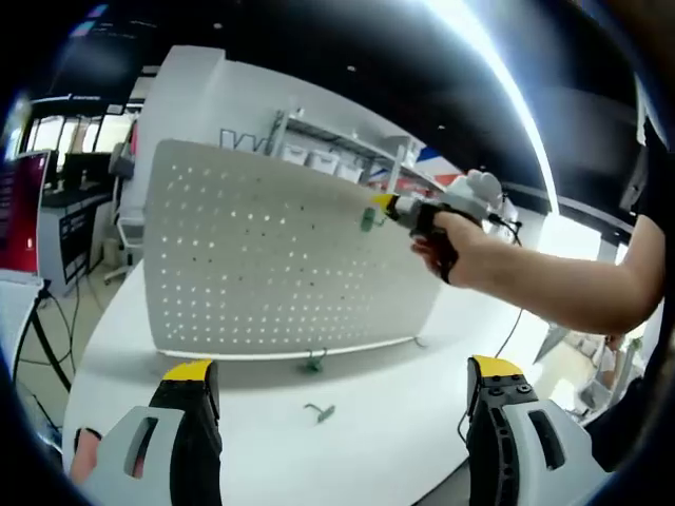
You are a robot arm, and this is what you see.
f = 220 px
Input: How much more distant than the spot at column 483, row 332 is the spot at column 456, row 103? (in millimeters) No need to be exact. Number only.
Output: 1324
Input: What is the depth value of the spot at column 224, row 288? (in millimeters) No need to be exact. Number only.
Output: 323
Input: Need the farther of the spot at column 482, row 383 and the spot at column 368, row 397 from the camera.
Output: spot at column 368, row 397
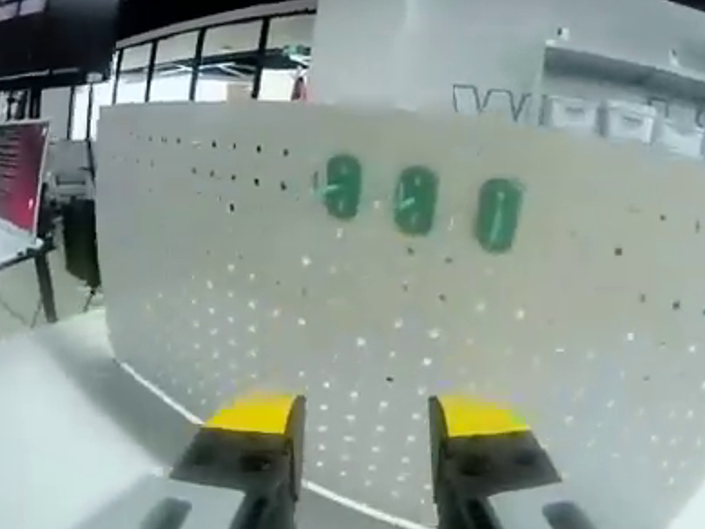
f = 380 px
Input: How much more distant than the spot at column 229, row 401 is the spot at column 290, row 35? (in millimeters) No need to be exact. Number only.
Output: 3035
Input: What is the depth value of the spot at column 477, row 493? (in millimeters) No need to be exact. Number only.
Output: 61
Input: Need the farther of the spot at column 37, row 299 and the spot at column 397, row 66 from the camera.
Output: spot at column 397, row 66
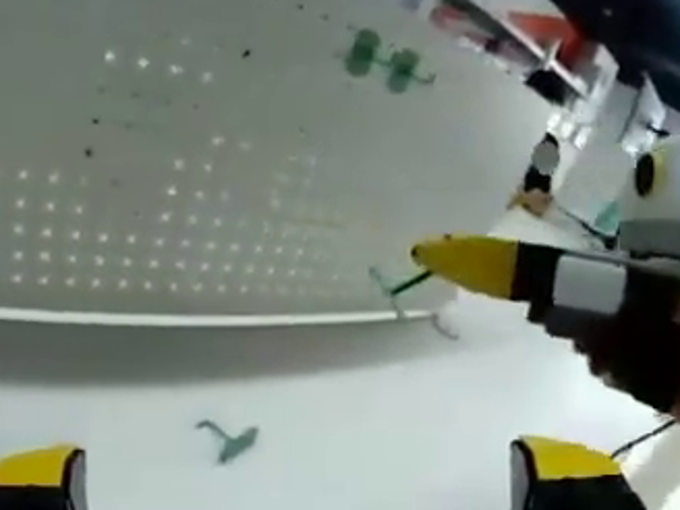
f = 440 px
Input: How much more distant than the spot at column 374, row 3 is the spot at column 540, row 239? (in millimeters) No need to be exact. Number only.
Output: 1224
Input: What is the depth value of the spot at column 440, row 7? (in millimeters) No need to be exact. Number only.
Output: 2870
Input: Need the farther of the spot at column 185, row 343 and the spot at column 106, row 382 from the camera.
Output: spot at column 185, row 343
